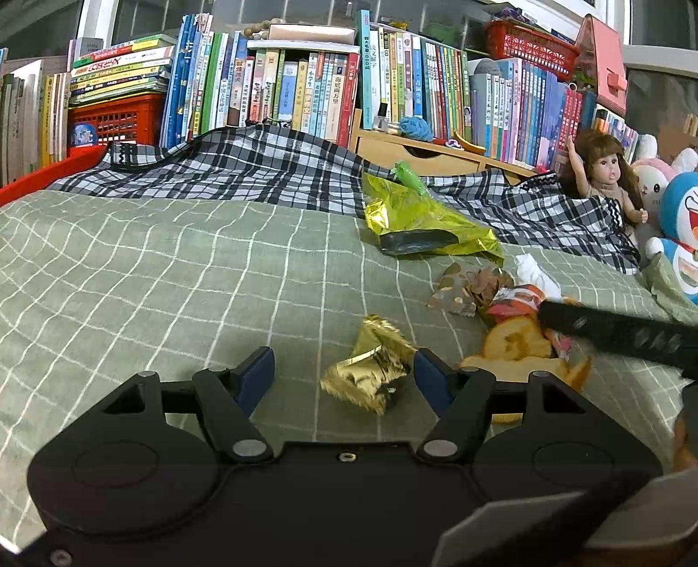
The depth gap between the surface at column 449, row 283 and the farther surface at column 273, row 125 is twenty-six centimetres.
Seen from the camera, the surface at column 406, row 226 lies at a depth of twenty-nine centimetres.
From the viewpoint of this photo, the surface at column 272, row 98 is fifty-three centimetres away.
